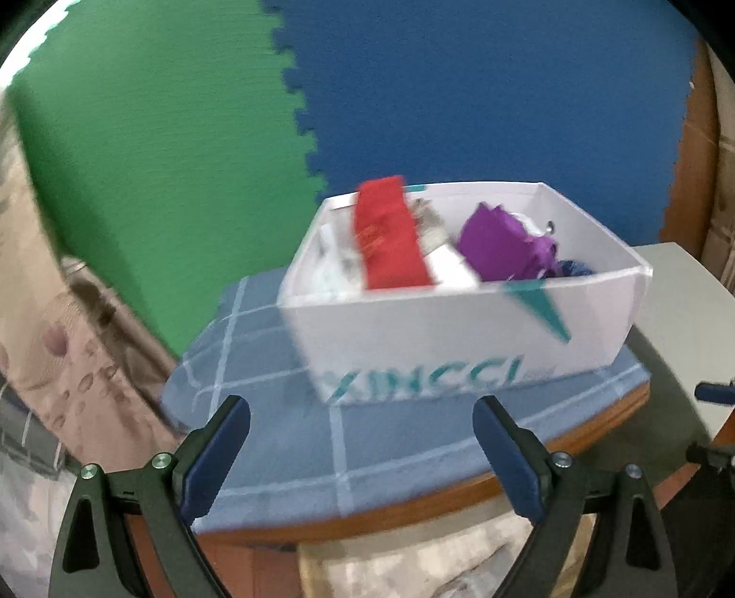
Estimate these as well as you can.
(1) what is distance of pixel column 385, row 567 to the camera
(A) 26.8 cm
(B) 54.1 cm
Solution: A
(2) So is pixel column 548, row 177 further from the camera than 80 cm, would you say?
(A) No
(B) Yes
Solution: A
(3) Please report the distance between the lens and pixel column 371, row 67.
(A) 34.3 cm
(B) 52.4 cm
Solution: A
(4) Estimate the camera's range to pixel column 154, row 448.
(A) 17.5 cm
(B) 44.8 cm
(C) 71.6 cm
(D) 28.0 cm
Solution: B
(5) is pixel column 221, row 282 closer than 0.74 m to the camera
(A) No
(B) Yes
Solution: B
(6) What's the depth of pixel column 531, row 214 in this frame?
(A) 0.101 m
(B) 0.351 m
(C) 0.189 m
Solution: B
